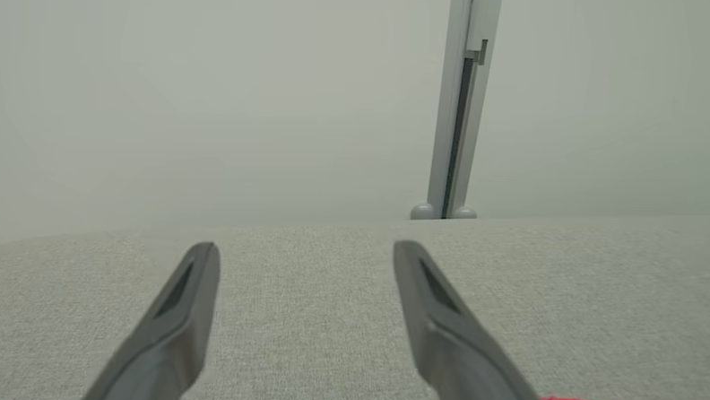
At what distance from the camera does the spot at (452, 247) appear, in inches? 15
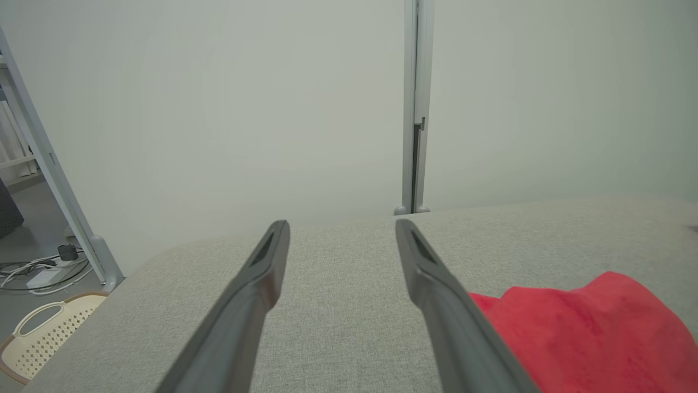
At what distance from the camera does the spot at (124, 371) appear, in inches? 10
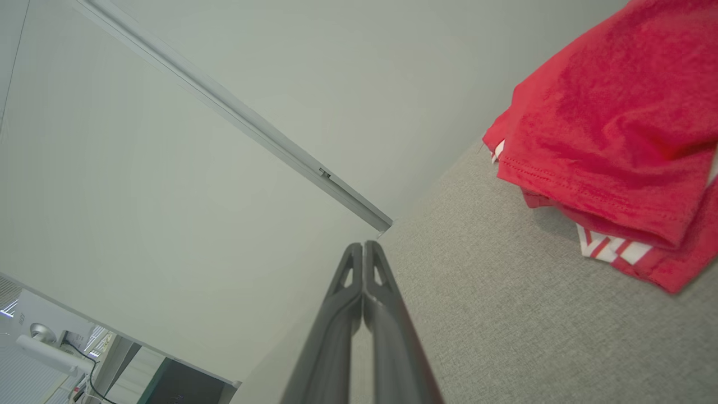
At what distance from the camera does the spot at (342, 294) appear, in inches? 3
